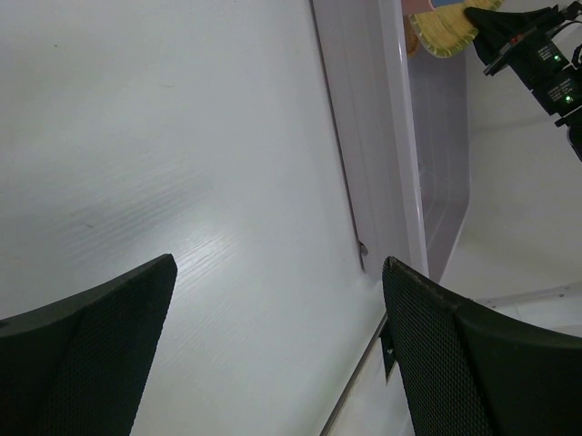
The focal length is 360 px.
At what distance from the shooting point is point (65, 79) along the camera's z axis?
212 mm

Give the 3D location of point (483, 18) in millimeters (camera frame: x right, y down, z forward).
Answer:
(285, -301, 523)

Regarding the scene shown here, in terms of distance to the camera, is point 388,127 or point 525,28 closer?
point 388,127

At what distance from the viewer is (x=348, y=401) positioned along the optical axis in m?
0.560

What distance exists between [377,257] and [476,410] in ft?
1.592

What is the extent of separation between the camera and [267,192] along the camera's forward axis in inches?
14.91

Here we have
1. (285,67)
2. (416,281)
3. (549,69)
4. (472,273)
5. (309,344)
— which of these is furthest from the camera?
(472,273)

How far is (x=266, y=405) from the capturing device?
0.394 m

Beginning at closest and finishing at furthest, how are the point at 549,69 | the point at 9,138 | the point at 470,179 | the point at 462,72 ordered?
the point at 9,138
the point at 549,69
the point at 462,72
the point at 470,179

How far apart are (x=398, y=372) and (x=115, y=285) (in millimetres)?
775

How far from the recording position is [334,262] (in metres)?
0.510

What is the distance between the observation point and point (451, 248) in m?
0.647

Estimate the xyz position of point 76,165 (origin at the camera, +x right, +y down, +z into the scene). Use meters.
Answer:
(-0.133, -0.035, 0.220)

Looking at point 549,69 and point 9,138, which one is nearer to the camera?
point 9,138

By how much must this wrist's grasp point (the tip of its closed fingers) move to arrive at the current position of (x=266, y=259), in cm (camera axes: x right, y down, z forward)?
(-2.0, 2.4, 23.3)

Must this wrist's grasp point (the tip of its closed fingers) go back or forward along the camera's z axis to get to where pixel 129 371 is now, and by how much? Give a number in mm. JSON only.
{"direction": "back", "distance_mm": 43}

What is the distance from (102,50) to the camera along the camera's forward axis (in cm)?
22.9

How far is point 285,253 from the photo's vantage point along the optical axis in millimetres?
409

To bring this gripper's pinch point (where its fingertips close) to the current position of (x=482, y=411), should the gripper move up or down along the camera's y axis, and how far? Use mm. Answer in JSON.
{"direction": "down", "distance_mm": 22}

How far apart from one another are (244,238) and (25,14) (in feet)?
0.744

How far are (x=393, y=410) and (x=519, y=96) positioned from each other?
0.691m

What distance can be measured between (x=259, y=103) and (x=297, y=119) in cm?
6.9

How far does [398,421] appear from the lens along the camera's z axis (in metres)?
0.785

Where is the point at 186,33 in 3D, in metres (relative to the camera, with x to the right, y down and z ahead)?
(-0.083, -0.151, 0.283)

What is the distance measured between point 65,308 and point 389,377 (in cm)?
73.5

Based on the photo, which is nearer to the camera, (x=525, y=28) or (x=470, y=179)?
(x=525, y=28)

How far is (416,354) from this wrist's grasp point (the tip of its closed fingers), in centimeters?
6.6
